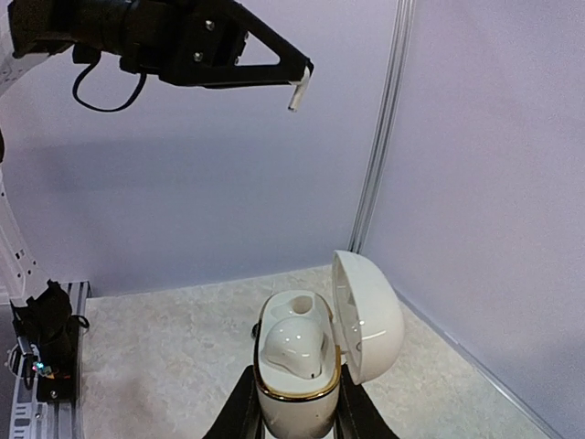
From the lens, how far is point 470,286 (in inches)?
23.05

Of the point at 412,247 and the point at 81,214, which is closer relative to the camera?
the point at 81,214

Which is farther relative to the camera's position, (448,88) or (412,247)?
(412,247)

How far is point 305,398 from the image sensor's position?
0.213 ft

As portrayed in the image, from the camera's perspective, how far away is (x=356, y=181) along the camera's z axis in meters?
0.826

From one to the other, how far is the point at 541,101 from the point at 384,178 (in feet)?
1.491

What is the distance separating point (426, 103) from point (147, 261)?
2.414 ft

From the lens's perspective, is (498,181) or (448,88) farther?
(448,88)

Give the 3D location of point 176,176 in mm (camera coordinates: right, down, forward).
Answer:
(-238, -84, 603)

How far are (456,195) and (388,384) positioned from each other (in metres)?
0.409

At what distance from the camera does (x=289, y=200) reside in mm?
752

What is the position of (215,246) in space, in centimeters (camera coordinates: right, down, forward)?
(-18.3, 6.6, 71.2)

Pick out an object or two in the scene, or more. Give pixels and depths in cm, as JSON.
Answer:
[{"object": "white charging case", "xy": [291, 413], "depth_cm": 6.6}, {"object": "round socket", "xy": [299, 306], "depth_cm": 9.3}]

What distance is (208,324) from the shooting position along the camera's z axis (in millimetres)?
568

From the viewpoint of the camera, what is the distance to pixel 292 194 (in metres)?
0.749

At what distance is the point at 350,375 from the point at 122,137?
58.9 centimetres

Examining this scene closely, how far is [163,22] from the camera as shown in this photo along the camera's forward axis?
0.146m

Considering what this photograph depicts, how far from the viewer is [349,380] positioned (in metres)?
0.079
